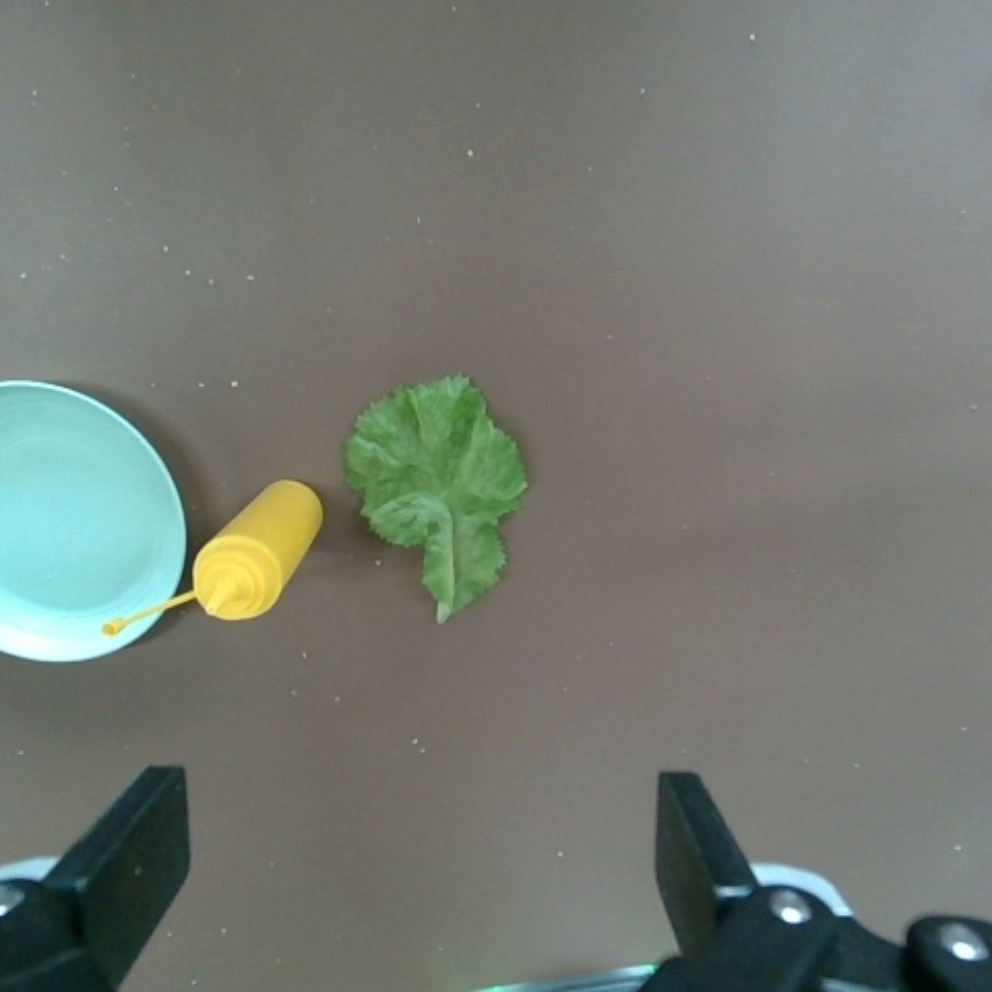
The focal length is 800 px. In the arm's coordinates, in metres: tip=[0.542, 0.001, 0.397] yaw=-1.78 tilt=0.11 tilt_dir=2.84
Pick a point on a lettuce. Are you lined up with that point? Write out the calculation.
Lettuce: pixel (437, 482)
Where the gripper would land: (466, 462)
Error right in the picture ≈ -0.020 m
Error up in the picture ≈ -0.015 m
Picture right, in the arm's axes = (cos(yaw), sin(yaw)) = (cos(-1.78), sin(-1.78)) = (-0.208, -0.978)
Picture up, in the arm's axes = (-sin(yaw), cos(yaw)) = (0.978, -0.208)
Move = error right × picture right + error up × picture up = -0.020 × (-0.208, -0.978) + (-0.015) × (0.978, -0.208) = (-0.011, 0.023) m
Target = tip + move = (0.542, 0.001) + (-0.011, 0.023) = (0.531, 0.024) m
Length of the move = √((-0.011)² + 0.023²) = 0.025 m
Lined up (within 0.02 m)? 0.025 ≥ 0.02, so no
